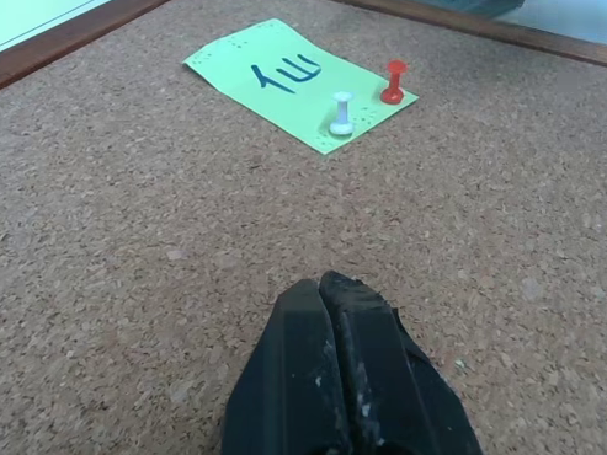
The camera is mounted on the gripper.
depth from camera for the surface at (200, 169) 0.139 m
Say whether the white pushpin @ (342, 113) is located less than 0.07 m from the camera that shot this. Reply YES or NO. NO
